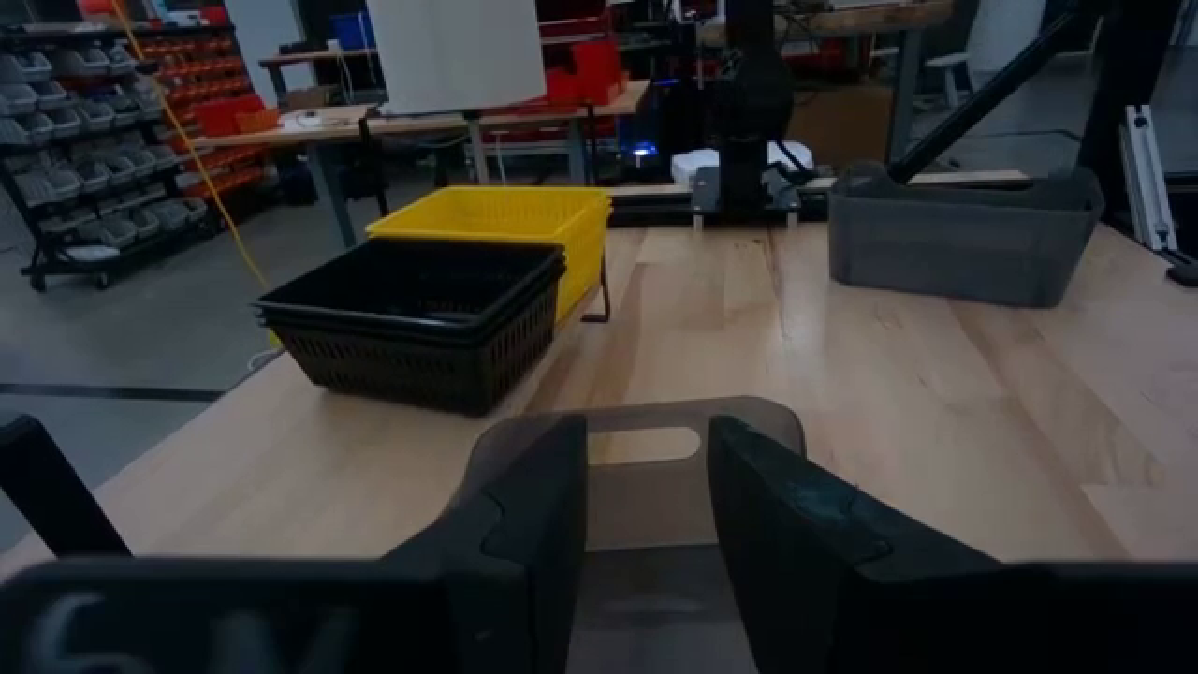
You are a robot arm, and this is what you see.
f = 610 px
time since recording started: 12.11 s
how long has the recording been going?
it's been going for 12.11 seconds.
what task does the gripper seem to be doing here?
gripping or reaching for a bin
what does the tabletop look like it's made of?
the tabletop looks like it's made of wood.
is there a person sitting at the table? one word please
no
Width of the black basket seen at (422, 321) greater than 11 centimetres?
Yes.
